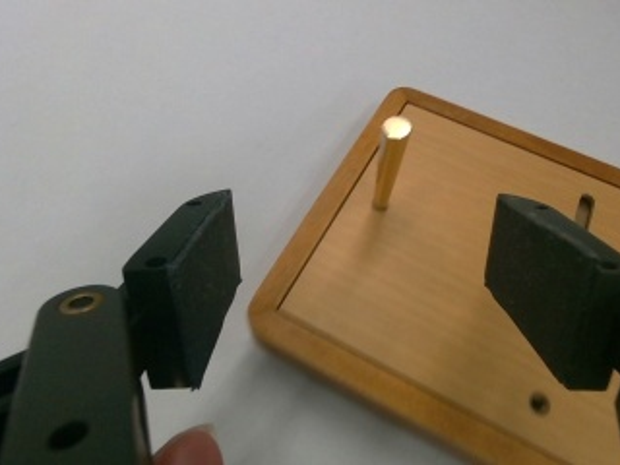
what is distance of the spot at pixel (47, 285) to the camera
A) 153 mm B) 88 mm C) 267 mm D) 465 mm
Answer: A)
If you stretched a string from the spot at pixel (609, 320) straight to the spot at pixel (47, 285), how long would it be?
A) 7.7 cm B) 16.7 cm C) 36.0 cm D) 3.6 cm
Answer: B)
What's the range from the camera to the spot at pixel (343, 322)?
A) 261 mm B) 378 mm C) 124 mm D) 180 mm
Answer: C)
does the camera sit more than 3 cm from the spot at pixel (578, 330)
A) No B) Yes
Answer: B)
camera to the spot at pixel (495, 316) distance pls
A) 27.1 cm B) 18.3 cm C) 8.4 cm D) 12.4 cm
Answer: D)
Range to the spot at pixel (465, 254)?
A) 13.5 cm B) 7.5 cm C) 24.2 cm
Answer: A)
